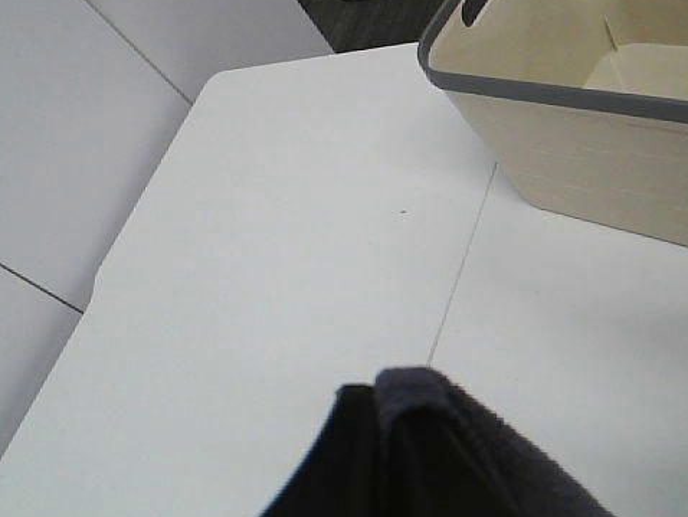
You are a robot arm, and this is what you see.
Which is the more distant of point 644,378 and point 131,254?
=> Point 131,254
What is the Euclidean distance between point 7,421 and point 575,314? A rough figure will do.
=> About 0.76 meters
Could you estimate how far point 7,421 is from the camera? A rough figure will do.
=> About 0.98 meters
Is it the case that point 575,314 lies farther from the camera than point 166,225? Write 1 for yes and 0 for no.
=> 0
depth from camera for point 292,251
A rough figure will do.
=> About 0.85 meters
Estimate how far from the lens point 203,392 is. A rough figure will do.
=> About 0.81 meters
